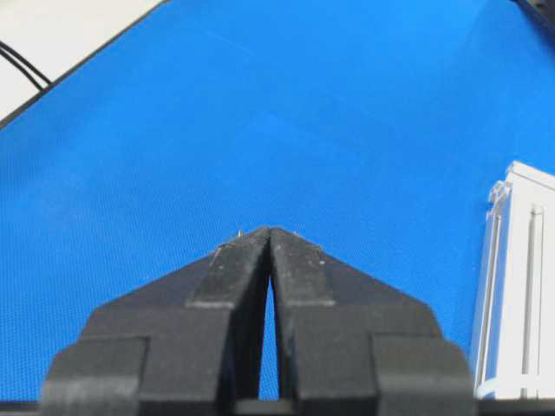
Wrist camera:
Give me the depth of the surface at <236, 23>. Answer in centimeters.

41.7

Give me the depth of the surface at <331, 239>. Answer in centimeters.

29.9

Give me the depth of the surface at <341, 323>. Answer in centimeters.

7.5

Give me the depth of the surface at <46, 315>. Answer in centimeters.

23.9

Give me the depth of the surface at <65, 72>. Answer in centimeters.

34.8

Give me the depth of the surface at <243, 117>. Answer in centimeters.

34.9

